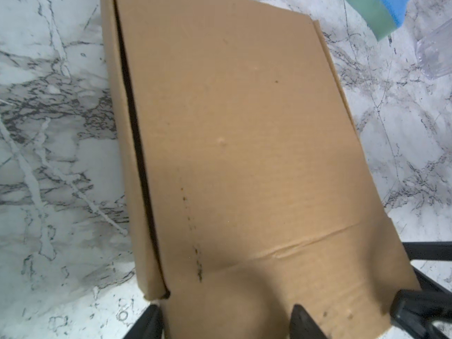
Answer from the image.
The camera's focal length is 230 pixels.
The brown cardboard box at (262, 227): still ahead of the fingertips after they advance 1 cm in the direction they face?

yep

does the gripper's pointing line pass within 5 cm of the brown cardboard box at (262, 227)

yep

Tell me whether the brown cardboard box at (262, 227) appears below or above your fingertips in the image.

above

